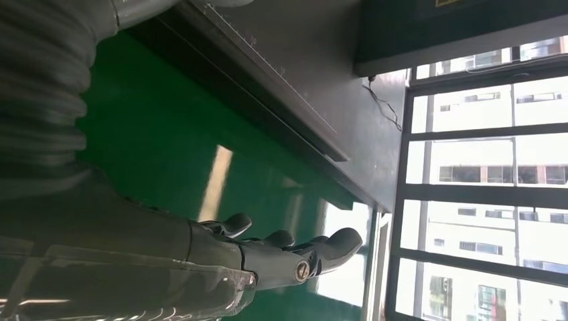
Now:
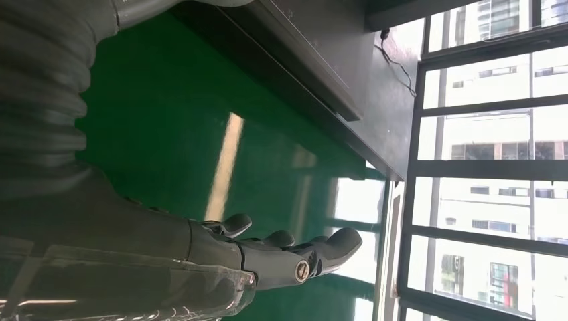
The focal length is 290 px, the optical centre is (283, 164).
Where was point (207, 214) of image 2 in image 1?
hidden
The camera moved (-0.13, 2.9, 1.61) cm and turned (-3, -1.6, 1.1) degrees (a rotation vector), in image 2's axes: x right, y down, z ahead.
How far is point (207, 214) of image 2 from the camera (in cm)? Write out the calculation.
Same point in image 1: hidden, so can't triangulate
Depth by eye ≈ 28.2 cm
